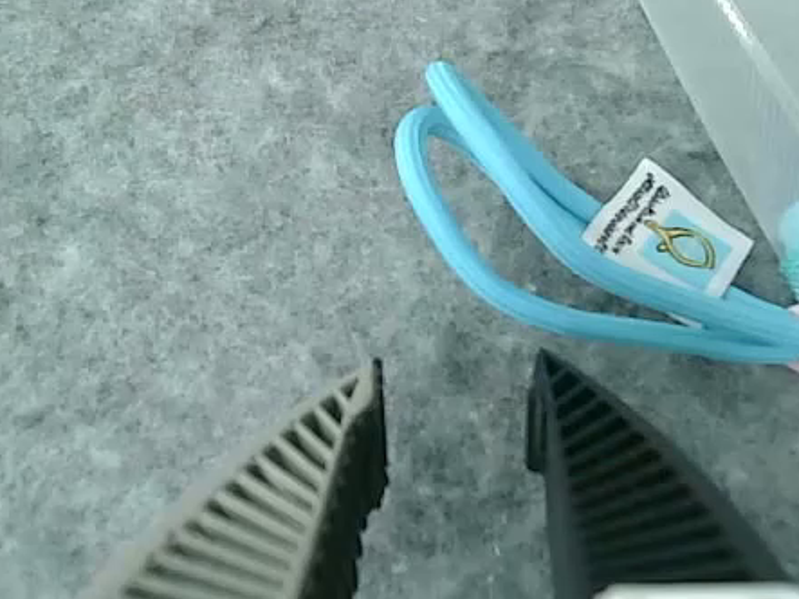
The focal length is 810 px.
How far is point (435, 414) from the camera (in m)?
0.163
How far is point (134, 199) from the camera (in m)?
0.188
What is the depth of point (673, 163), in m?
0.177
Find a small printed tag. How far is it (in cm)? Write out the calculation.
Position in the image: (657, 230)
Edges: (614, 197), (729, 284)
Apparent span = sqrt((729 - 614)^2 + (284 - 197)^2) = 144 px
Actual span ≈ 2.9 cm
Distance = focal length * actual span / apparent span = 810 * 2.9 / 144 = 16.3 cm
